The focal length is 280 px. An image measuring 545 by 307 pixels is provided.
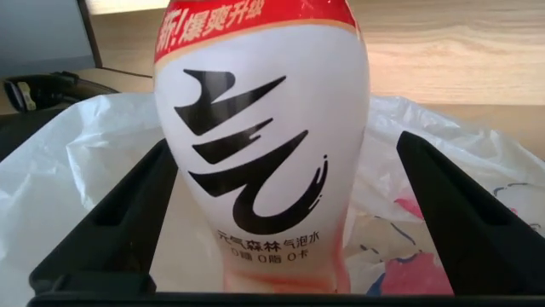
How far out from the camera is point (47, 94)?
54.4cm

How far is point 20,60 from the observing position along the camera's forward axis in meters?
0.371

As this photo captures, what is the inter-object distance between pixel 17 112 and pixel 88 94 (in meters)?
0.132

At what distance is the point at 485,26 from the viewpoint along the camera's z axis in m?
0.348

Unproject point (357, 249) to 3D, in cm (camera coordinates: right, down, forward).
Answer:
(6.3, 7.1, 20.2)

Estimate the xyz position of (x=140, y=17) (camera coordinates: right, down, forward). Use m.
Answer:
(-0.213, -0.221, 0.456)

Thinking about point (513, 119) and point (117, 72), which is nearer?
point (513, 119)

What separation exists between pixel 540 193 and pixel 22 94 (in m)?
0.737

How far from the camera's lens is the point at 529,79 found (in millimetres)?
367

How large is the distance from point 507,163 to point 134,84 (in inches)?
21.79

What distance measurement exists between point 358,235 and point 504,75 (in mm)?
340

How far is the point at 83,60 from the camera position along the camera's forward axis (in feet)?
1.206

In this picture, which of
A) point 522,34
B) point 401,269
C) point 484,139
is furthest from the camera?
point 522,34

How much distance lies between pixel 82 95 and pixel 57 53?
0.663 ft

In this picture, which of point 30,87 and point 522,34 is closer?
point 522,34

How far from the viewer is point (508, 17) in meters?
0.337

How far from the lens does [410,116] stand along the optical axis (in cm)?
15.8

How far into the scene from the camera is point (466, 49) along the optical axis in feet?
1.201

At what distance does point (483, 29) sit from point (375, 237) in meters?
0.326

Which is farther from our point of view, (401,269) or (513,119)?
(513,119)

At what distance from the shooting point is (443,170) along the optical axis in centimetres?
9.3

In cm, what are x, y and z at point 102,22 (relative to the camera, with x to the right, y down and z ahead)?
(-28.4, -21.9, 46.9)

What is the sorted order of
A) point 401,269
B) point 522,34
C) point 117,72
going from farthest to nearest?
point 117,72, point 522,34, point 401,269
